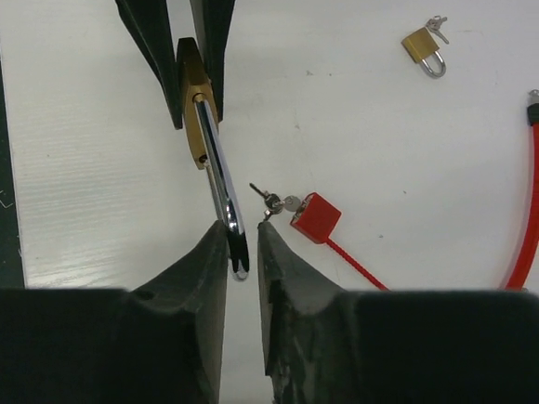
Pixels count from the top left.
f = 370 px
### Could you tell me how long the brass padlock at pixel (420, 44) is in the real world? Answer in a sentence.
The true length of the brass padlock at pixel (420, 44), not its pixel size, is 5.9 centimetres.

